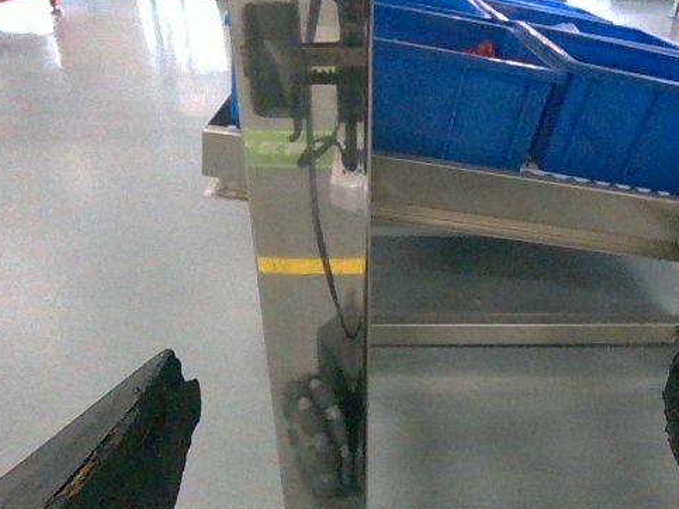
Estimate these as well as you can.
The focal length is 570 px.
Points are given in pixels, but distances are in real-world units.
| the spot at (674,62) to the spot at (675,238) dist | 44.9 centimetres |
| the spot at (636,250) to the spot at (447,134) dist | 35.9 centimetres |
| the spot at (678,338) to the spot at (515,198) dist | 38.4 centimetres |
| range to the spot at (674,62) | 108.2 centimetres |
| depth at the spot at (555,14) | 143.9 centimetres |
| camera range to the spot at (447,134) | 83.9 centimetres |
